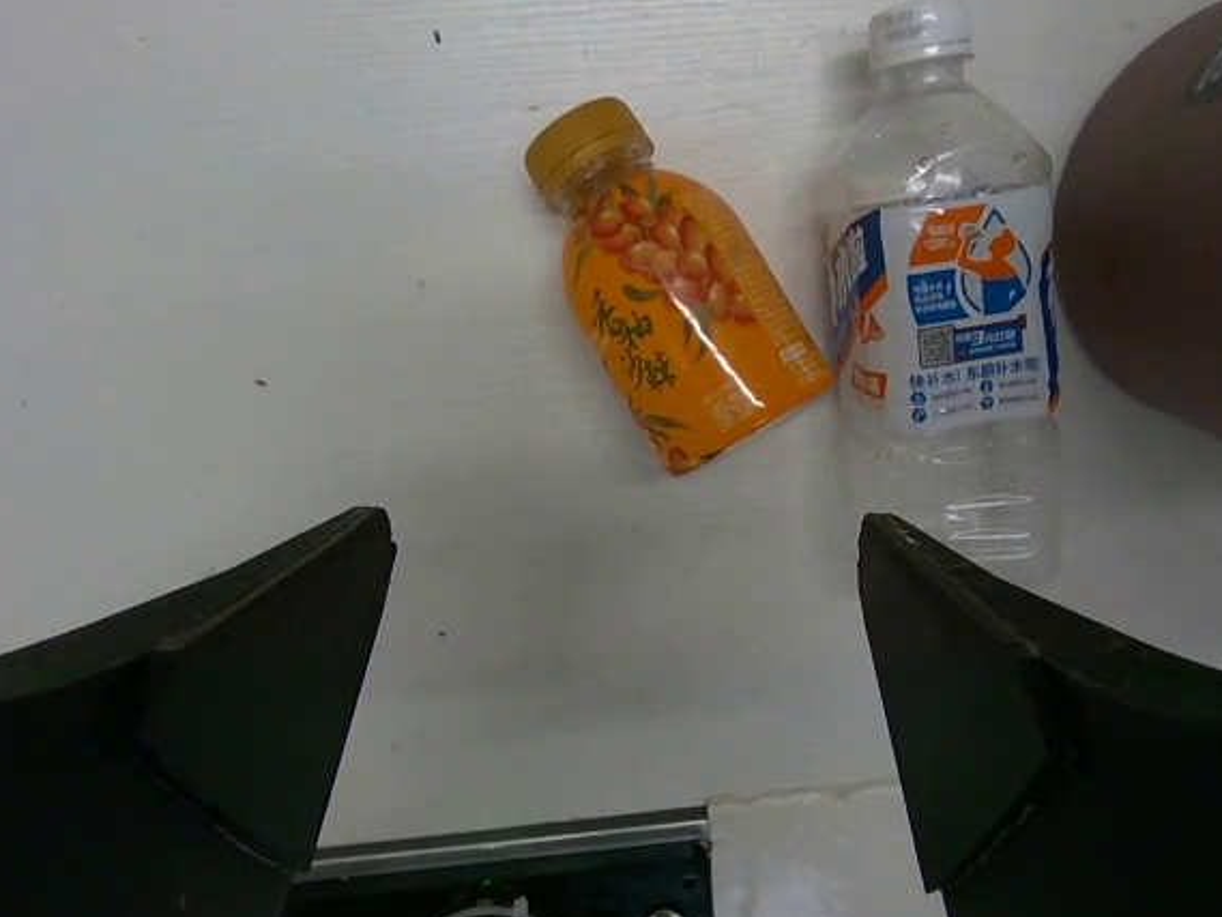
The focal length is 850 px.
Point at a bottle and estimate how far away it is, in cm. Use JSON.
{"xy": [692, 327], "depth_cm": 24.7}
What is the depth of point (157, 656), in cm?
8.2
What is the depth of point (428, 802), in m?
0.363
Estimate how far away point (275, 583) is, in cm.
10.6
